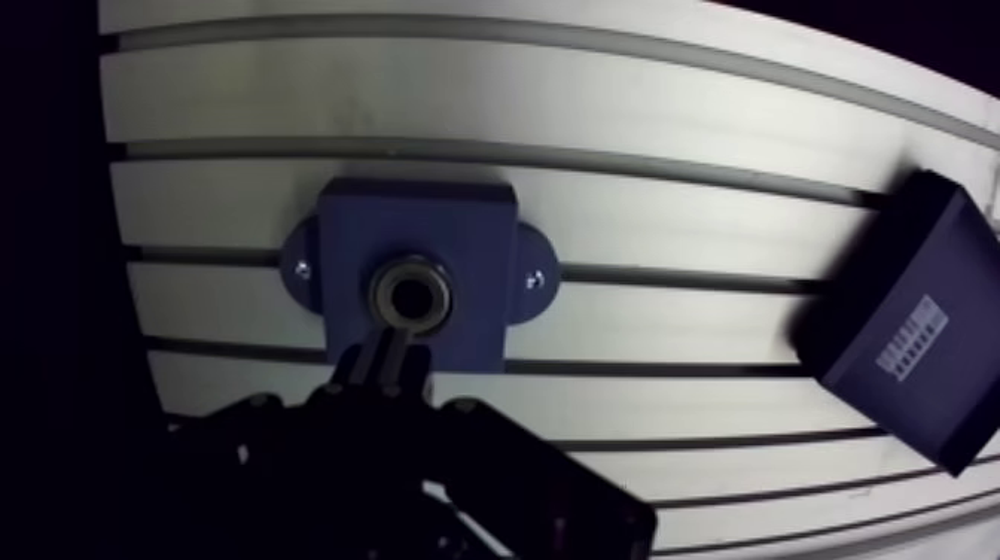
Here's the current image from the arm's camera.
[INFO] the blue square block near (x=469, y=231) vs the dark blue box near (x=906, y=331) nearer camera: the blue square block
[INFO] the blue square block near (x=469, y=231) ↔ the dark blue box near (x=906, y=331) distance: 25.7 centimeters
